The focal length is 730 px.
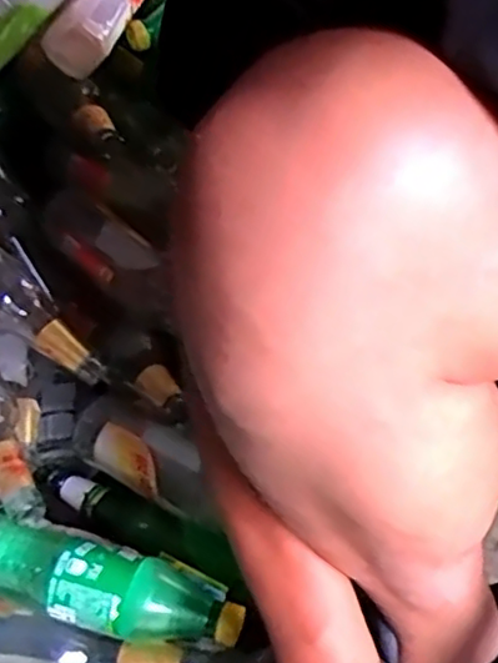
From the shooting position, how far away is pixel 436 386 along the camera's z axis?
25.1cm

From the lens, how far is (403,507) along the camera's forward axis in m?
0.288

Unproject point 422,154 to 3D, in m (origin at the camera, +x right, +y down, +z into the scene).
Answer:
(0.050, -0.051, 0.208)

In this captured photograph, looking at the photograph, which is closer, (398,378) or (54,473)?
(398,378)

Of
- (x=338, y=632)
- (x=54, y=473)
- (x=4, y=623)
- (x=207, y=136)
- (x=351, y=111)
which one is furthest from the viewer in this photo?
(x=54, y=473)

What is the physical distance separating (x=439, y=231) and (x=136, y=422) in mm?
550

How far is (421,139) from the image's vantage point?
207 mm

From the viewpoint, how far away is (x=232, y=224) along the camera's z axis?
0.217 m

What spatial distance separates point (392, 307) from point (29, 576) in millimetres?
491

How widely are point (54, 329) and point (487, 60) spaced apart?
54.7 centimetres

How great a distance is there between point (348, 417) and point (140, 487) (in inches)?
17.39

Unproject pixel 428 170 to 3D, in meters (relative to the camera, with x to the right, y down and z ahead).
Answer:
(0.052, -0.047, 0.209)

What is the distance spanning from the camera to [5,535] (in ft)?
1.996

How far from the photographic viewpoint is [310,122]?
20.7 centimetres

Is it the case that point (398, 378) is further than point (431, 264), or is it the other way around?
point (398, 378)

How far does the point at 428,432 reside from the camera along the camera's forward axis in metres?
0.259

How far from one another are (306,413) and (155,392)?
439mm

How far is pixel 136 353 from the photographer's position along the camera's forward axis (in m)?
0.725

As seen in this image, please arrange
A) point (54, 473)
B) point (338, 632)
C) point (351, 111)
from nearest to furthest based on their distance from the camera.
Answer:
point (351, 111)
point (338, 632)
point (54, 473)

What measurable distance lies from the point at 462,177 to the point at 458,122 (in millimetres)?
16

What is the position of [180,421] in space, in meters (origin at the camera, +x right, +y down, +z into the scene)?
(-0.060, 0.080, 0.651)

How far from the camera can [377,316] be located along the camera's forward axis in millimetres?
224

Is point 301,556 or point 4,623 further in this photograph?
point 4,623
